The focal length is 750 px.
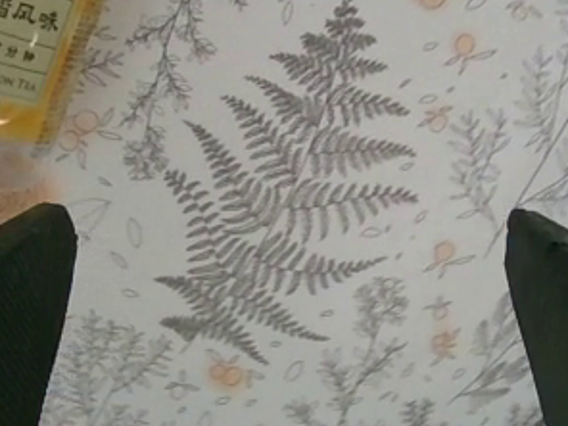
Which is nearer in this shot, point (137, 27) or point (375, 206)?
point (137, 27)

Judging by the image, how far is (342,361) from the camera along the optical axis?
33.9 cm

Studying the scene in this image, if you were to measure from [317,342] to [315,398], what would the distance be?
2.6cm

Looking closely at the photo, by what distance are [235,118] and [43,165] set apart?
3.15 inches

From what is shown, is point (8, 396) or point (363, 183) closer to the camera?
point (8, 396)

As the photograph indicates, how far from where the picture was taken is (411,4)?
29.9cm

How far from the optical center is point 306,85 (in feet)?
0.999

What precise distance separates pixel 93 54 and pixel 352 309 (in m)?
0.153

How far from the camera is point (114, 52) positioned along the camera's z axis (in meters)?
0.294

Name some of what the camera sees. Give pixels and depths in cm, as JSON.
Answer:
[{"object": "mat", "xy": [480, 48], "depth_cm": 30.7}]

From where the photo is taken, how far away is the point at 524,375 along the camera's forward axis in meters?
0.350

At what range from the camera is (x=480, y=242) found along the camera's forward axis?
33.1 centimetres

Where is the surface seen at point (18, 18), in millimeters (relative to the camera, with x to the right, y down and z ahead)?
(-84, -61, 230)

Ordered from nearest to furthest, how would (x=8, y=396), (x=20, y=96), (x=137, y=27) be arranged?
1. (x=8, y=396)
2. (x=20, y=96)
3. (x=137, y=27)

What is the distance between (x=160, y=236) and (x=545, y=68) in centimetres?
17.7

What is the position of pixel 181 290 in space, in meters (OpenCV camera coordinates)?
(-0.043, 0.032, 0.323)

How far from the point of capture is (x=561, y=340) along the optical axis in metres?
0.120

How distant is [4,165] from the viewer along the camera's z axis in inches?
9.98
